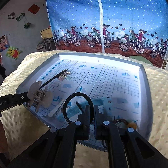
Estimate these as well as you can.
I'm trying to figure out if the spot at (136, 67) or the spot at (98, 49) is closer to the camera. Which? the spot at (136, 67)
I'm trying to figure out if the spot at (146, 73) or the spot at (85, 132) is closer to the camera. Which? the spot at (85, 132)
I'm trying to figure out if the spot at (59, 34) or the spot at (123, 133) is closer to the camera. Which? the spot at (123, 133)
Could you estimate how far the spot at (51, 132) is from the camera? approximately 2.4 inches
